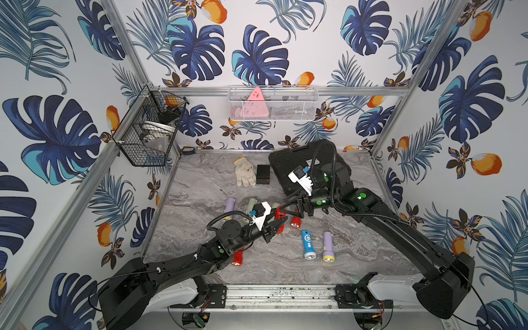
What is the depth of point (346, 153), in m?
1.256
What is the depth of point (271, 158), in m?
1.129
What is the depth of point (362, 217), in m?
0.520
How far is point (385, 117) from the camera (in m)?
1.086
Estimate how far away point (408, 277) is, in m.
0.530
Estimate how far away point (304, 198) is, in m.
0.602
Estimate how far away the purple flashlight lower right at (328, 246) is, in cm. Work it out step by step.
Real span ~ 13.2 cm
Edges: (328, 230), (328, 263)
Span in the image = 263 - 230 = 33 px
Focal length ~ 210 px
Distance = focal length * real span / span in the image = 210 * 13.2 / 33 = 84.0 cm
